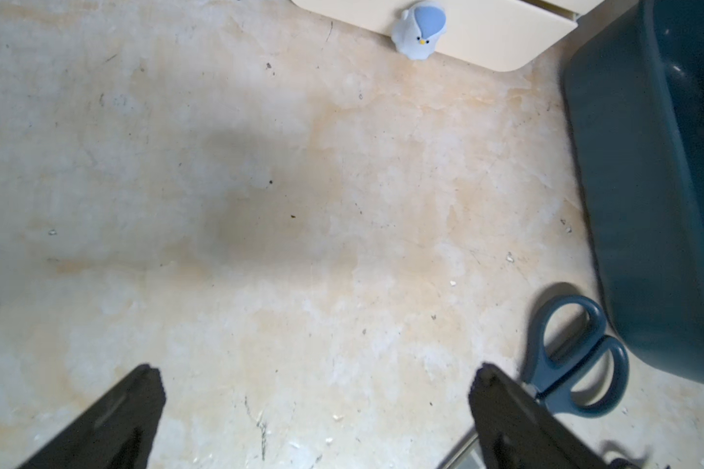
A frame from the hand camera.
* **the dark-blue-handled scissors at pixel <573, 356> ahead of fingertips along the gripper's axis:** 2.9 inches
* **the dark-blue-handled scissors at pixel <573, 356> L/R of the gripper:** Right
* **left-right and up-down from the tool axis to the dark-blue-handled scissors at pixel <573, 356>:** Right by 6.0 inches / down by 3.3 inches
